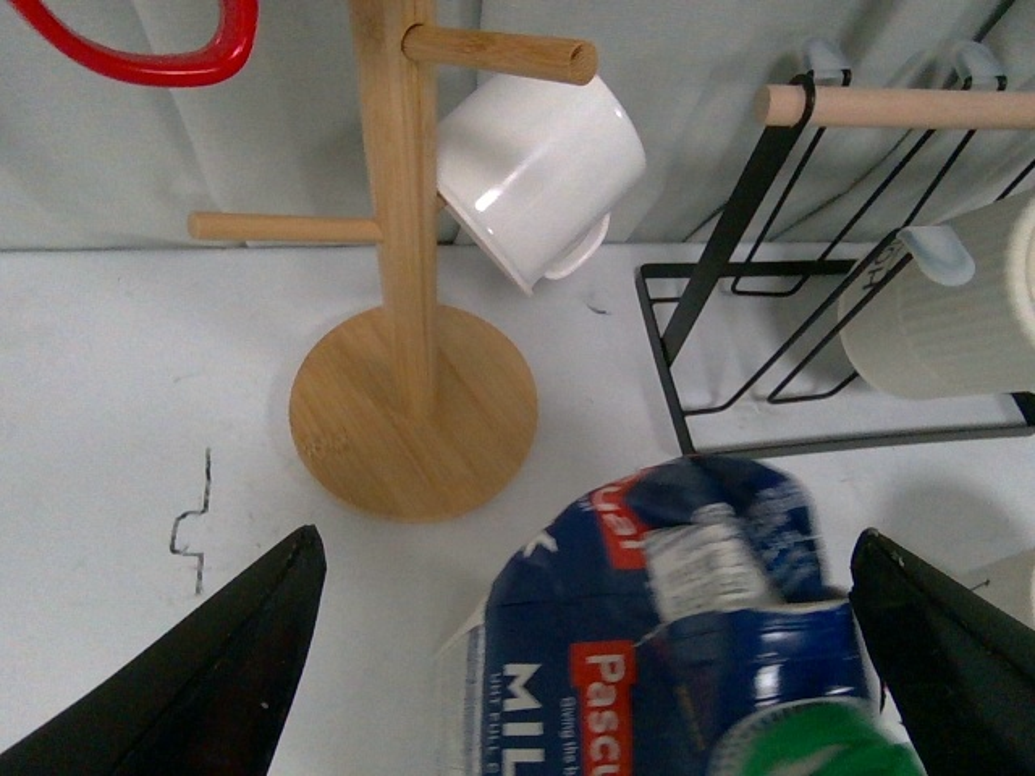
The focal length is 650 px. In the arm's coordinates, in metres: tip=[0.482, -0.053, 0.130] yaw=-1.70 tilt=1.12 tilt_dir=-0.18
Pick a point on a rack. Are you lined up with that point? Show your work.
Rack: at (796, 105)
Where the gripper would land if lowered straight down: (542, 594)
Gap right in the image ≈ 0.090 m
Gap up in the image ≈ 0.171 m
Image right, in the arm's axes = (cos(yaw), sin(yaw)) = (cos(-1.70), sin(-1.70)) = (-0.129, -0.992)
Image up, in the arm's axes = (-sin(yaw), cos(yaw)) = (0.992, -0.129)
Move = gap right × image right + gap up × image up = 0.090 × (-0.129, -0.992) + 0.171 × (0.992, -0.129) = (0.158, -0.111) m
Target = tip + move = (0.482, -0.053) + (0.158, -0.111) = (0.640, -0.164) m
Length of the move = √(0.158² + (-0.111)²) = 0.193 m
Lined up (within 0.02 m)? 0.193 ≥ 0.02, so no
